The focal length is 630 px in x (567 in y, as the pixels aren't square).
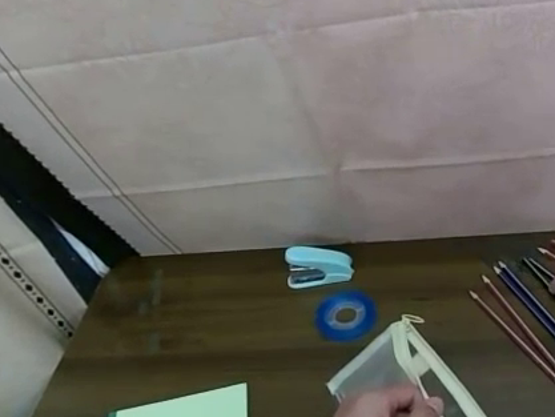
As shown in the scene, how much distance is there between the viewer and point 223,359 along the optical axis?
71.7cm

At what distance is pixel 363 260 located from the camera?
78.2cm

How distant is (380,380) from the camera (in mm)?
604

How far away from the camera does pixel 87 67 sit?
0.613m

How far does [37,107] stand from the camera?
0.663m

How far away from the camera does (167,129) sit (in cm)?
66.6

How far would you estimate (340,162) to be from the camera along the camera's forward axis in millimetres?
676

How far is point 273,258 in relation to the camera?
0.835m

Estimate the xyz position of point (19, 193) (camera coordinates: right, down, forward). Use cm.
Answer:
(-27.7, -1.9, 76.7)

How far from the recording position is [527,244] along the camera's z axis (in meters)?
0.735
